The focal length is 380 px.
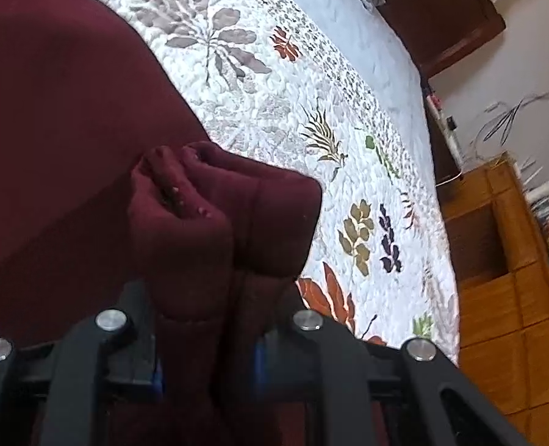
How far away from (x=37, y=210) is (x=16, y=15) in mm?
95

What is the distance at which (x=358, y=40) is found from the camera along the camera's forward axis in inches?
30.87

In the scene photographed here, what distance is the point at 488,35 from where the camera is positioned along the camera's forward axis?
1.546 metres

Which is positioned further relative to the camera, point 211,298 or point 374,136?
point 374,136

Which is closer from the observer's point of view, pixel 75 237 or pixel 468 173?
pixel 75 237

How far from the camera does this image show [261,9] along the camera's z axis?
43.2cm

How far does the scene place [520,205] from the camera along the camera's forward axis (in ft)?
5.743

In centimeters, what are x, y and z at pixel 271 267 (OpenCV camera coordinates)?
(-0.1, 1.0, 8.8)

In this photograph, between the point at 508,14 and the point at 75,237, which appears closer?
the point at 75,237

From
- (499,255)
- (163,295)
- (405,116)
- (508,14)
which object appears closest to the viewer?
(163,295)

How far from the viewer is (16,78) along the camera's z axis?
11.9 cm

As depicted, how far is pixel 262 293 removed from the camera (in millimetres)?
89

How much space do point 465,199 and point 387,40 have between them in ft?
4.224

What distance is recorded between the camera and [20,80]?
0.120 meters

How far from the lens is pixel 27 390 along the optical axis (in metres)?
0.062

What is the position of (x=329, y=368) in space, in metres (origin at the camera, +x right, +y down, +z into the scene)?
(0.012, 0.030, 0.073)

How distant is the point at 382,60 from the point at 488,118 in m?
1.464

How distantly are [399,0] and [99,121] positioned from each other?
1.827 meters

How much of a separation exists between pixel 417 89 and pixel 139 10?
4.354 feet

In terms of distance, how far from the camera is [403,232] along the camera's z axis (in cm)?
45.6

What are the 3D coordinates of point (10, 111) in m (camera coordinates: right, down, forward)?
(-0.103, -0.041, 0.115)

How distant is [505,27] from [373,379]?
7.071 feet

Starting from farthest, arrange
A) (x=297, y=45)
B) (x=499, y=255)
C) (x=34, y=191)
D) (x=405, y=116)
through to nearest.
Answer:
(x=499, y=255)
(x=405, y=116)
(x=297, y=45)
(x=34, y=191)
